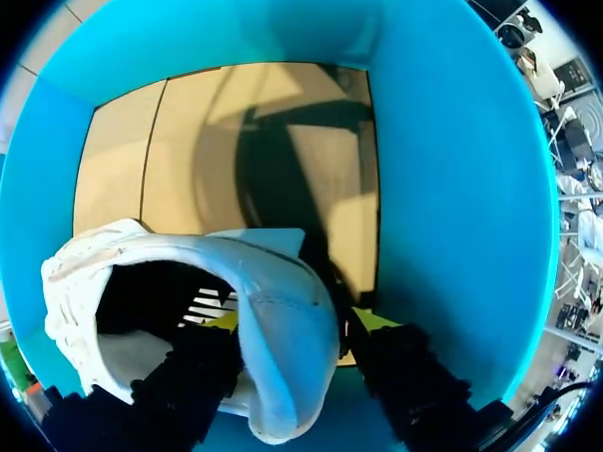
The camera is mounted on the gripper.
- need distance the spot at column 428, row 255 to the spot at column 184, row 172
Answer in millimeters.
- Around 187 millimeters.
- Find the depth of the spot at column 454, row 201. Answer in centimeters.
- Around 7.5 centimeters.
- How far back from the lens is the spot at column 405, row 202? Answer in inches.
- Around 4.7 inches.
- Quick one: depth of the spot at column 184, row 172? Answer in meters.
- Around 0.155 meters.
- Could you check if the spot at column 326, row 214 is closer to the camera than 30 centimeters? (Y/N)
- Y.
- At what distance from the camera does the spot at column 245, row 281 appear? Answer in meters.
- Around 0.063 meters.
